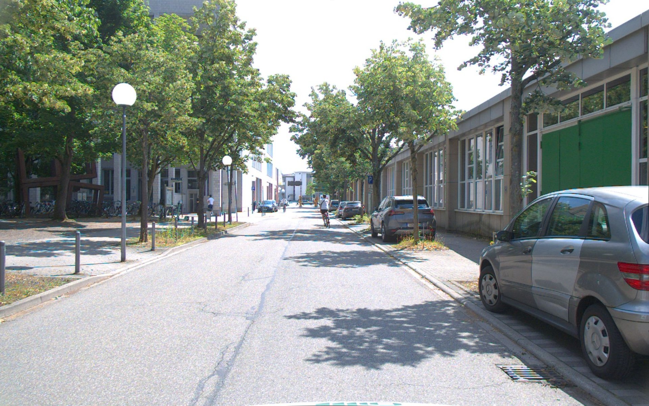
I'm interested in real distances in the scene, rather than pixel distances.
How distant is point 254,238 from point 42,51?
531 inches

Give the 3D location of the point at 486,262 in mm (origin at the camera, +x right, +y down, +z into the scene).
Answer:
(2248, 856, 7841)

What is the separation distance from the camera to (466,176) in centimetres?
2381

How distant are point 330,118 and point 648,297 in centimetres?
2345

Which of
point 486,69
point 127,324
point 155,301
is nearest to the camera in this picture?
point 127,324

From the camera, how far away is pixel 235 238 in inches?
897

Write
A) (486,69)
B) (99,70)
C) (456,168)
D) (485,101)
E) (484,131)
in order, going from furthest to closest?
(456,168) > (484,131) > (485,101) > (99,70) > (486,69)

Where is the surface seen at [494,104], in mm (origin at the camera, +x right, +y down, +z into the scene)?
(5660, -3117, 18777)

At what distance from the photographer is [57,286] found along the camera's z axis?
30.8 ft

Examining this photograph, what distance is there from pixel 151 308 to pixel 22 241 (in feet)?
40.3

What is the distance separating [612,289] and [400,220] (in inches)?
589

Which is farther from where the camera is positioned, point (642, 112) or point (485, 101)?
point (485, 101)

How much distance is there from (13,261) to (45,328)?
675 cm

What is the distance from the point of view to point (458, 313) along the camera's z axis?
7.48 m

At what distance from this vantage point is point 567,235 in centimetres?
569

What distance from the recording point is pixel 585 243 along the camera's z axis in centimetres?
515

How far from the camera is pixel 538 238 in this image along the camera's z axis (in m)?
6.17

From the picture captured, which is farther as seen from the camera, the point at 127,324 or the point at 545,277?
the point at 127,324

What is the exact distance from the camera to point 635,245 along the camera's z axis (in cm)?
447

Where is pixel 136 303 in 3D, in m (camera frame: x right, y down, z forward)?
(-2.90, 1.47, 8.16)

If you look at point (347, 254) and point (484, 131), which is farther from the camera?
point (484, 131)

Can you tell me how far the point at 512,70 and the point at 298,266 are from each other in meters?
6.10

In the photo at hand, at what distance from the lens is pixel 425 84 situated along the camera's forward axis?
16.8 meters
